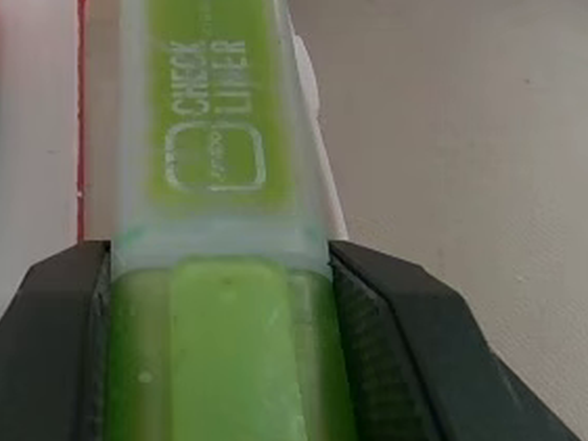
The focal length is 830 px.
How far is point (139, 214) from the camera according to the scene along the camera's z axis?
91mm

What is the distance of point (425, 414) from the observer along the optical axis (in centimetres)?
6.7

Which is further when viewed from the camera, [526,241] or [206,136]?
[526,241]

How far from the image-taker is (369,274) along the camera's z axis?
0.086 m

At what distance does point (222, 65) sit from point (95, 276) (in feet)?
0.120

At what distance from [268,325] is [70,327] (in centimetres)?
2.0

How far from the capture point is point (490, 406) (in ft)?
0.222

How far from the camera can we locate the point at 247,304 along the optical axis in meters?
0.084

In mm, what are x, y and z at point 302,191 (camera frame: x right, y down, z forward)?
(1, -3, 96)

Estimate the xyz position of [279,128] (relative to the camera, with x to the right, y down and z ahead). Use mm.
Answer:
(-2, -11, 101)

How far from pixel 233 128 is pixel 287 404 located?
0.036m

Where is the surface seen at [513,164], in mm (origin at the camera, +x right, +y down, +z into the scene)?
(38, -10, 152)

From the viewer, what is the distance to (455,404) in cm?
6.8

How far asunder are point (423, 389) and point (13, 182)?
0.278ft

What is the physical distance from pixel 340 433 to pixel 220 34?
57mm

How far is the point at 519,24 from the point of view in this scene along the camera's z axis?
7.00 inches

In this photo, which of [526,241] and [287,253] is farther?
[526,241]

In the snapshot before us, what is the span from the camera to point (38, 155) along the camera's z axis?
0.134 meters

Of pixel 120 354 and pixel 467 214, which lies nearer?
pixel 120 354

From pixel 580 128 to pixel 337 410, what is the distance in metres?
0.099

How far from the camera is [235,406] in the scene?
0.076m
